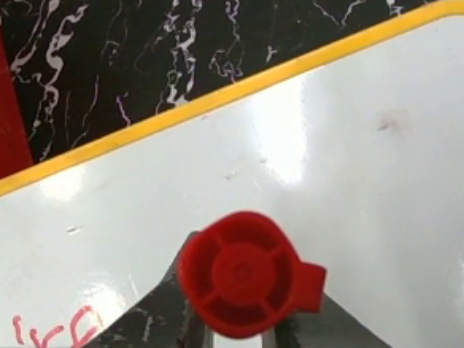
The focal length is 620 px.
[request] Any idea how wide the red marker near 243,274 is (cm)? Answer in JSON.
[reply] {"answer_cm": 1.6}
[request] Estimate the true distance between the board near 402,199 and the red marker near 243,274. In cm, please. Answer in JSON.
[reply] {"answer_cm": 13.8}
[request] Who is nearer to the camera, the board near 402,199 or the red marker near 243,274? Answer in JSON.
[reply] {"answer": "red marker"}
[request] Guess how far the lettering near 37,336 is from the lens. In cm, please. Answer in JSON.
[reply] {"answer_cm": 23.9}
